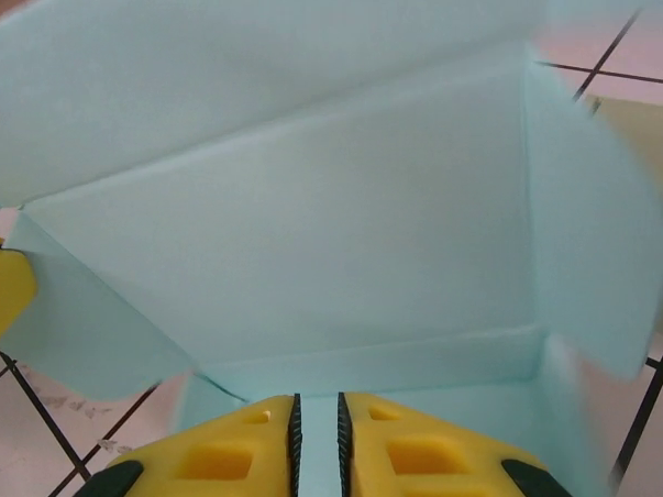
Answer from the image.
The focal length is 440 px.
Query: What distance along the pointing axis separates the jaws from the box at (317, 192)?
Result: around 1.6 inches
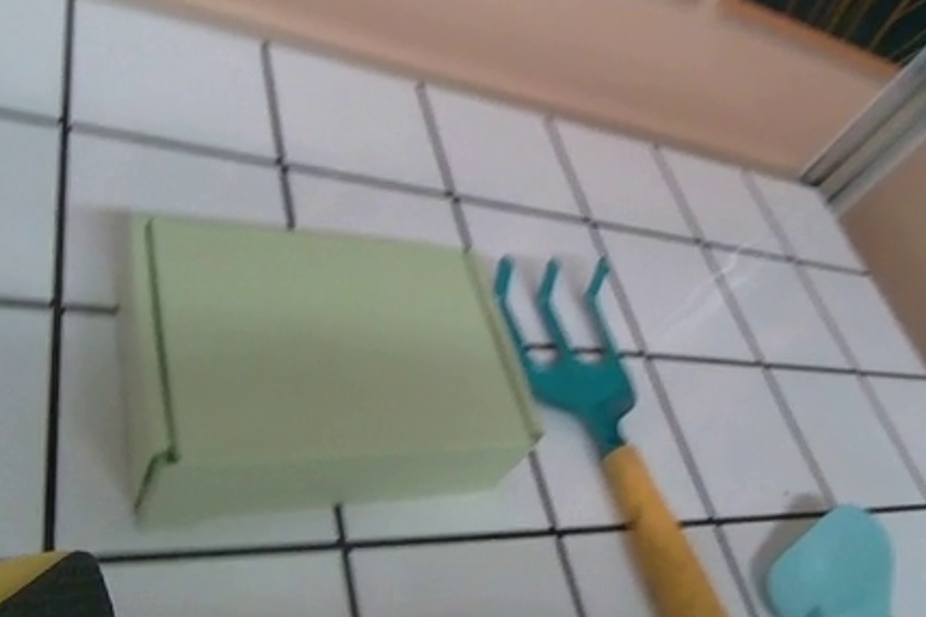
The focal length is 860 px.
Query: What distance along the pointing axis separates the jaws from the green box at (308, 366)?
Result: around 7.8 inches
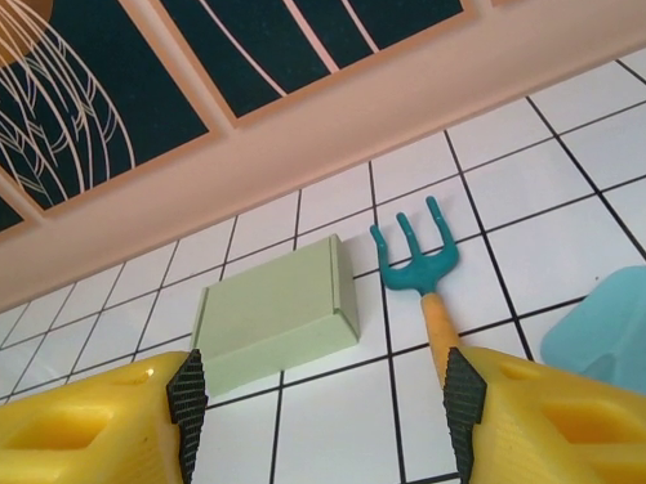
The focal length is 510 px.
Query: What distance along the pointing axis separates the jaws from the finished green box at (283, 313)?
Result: around 11.0 inches
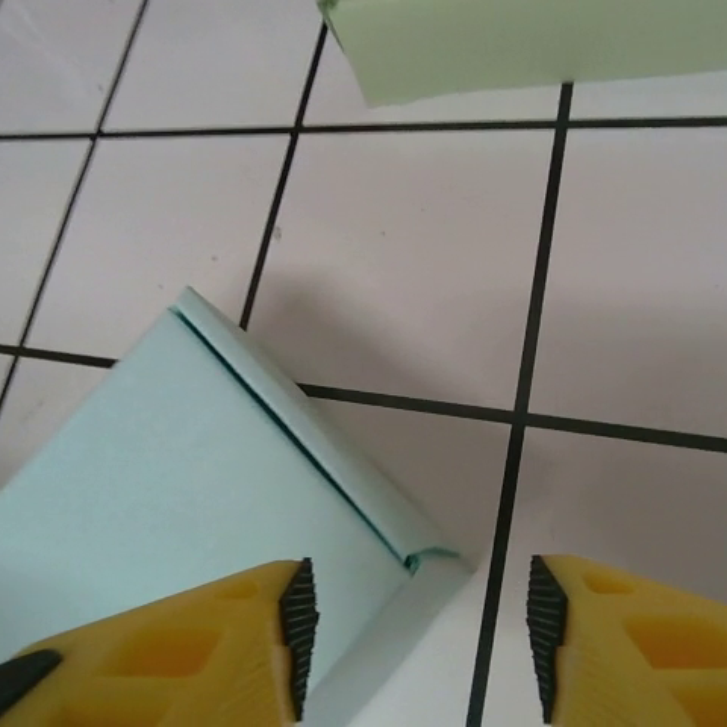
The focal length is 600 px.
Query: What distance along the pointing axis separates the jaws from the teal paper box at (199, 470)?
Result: around 2.2 inches
